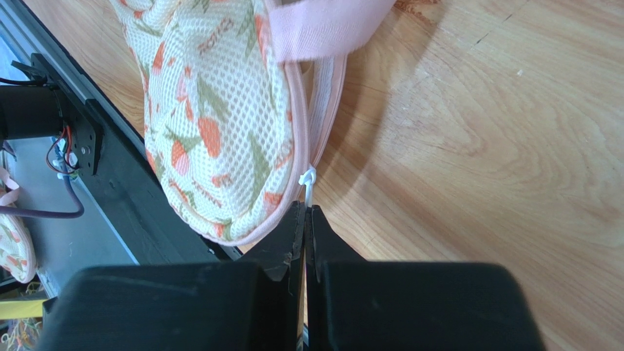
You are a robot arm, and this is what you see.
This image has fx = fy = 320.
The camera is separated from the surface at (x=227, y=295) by 33 mm.
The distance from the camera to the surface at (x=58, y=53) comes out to 398 mm.
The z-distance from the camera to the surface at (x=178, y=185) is 187 mm.
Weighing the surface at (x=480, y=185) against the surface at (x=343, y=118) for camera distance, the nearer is the surface at (x=480, y=185).
